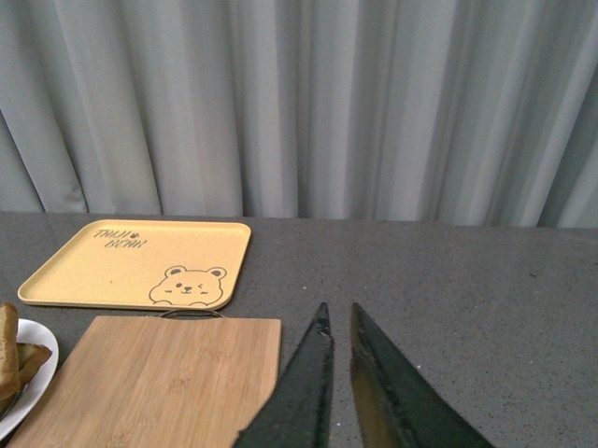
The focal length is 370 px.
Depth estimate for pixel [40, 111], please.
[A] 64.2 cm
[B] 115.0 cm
[A]
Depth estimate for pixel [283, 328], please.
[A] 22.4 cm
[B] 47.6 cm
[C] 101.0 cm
[B]
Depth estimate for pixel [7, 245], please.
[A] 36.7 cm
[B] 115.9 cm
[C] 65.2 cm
[C]
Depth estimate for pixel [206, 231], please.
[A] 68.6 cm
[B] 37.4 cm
[A]
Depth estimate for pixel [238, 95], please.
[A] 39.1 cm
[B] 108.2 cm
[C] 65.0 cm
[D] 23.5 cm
[C]
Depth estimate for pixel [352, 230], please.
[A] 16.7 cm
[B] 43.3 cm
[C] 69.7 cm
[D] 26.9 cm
[C]
